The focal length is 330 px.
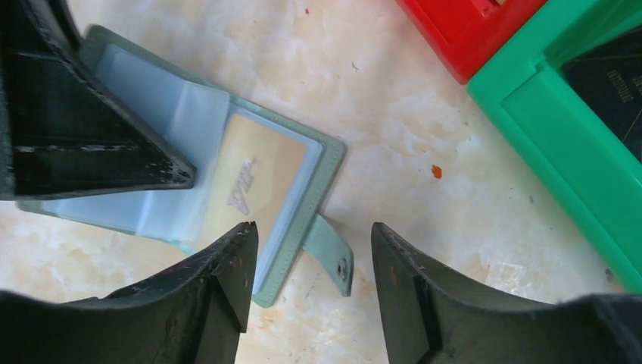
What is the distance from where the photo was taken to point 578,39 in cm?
12.3

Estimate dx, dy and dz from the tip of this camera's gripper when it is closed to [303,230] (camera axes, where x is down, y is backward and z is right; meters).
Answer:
(0.006, -0.039, -0.006)

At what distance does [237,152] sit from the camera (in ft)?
0.667

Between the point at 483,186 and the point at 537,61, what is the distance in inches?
2.58

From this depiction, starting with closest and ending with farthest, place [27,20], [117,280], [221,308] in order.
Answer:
[221,308] < [27,20] < [117,280]

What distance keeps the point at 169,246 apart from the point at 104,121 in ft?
0.296

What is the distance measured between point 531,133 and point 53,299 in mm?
321

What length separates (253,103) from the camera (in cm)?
20.2

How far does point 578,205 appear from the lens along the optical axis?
12.1 cm

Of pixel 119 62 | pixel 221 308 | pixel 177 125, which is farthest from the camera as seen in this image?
pixel 177 125

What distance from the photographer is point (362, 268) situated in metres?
0.177

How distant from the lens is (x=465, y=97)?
0.167 meters

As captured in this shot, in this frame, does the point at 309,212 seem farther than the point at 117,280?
No

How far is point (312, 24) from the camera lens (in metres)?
0.195

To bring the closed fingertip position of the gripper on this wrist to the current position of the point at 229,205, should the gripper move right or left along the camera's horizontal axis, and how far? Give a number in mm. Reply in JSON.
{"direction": "left", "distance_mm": 53}

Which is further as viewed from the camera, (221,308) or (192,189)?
(192,189)

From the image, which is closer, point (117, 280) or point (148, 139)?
point (148, 139)

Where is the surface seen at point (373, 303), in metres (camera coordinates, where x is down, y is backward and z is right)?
(0.063, -0.174, 0.028)

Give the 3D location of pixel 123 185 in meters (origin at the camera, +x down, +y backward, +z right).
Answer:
(0.001, -0.172, -0.104)

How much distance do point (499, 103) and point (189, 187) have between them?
165 mm

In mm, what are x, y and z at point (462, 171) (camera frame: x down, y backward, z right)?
(-7, -165, 71)

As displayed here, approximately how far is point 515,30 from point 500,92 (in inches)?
0.86

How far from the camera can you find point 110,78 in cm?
16.1

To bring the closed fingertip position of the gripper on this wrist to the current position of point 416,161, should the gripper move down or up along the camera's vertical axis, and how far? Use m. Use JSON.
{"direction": "up", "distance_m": 0.033}

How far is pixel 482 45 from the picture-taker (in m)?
0.125

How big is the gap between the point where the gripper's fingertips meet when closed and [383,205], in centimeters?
4.7
